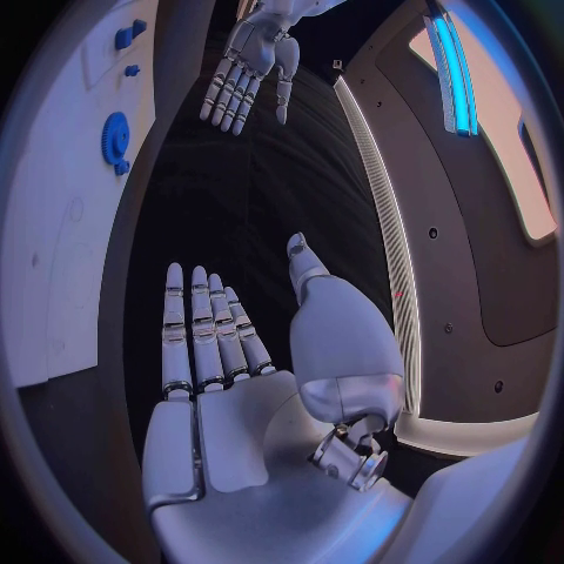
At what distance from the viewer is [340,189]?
1191 mm

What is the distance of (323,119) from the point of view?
1.346m

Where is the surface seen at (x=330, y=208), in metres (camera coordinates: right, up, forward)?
(0.389, 0.425, 1.069)

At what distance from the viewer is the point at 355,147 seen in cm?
164.4

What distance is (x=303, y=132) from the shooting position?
42.92 inches

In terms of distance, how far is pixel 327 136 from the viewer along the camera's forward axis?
1283 millimetres

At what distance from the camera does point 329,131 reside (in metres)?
1.350

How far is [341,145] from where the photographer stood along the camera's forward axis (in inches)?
55.61

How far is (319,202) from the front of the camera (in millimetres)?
1012

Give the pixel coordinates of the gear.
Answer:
(113, 140)

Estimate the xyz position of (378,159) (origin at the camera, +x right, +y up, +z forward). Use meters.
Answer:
(1.261, 1.215, 1.503)
